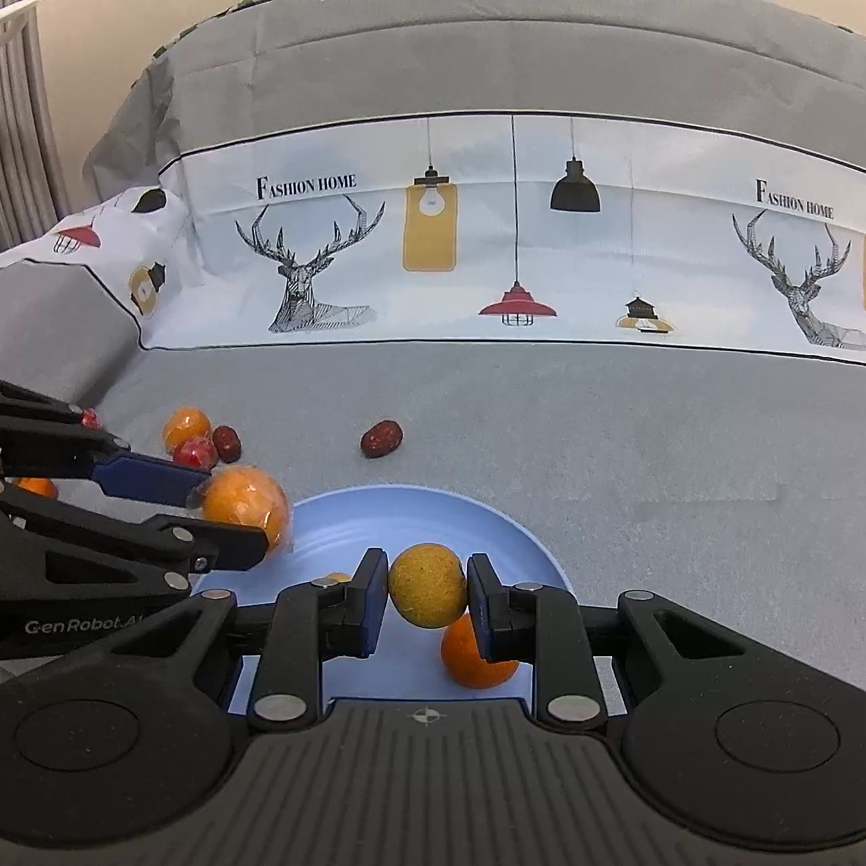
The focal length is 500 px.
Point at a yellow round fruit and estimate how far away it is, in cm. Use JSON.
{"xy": [426, 581], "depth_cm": 13.5}
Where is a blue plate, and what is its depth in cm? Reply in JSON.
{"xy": [334, 527], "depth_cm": 29.5}
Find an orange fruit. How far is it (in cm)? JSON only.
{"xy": [186, 425], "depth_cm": 36.8}
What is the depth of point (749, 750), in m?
0.04
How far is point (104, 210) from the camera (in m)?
0.51
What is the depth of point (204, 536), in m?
0.16
